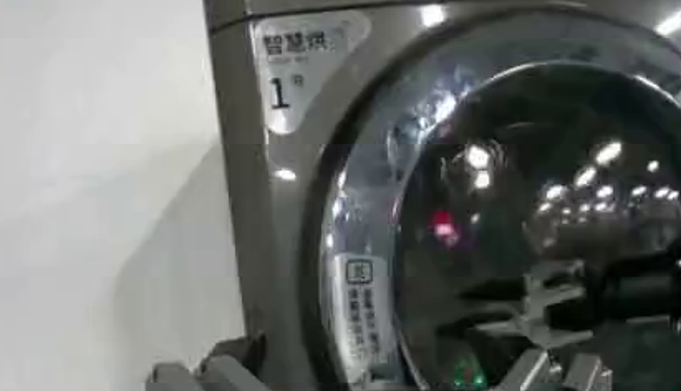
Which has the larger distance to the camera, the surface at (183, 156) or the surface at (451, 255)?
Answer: the surface at (183, 156)
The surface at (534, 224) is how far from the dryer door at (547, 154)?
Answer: ~79 mm
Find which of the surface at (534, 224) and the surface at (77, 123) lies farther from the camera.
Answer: the surface at (77, 123)
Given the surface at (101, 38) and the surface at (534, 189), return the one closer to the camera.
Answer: the surface at (534, 189)
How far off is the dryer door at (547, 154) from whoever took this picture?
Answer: ~605 mm
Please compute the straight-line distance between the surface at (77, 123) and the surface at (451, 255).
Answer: ~952 mm
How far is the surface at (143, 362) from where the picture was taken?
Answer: ~1109 mm
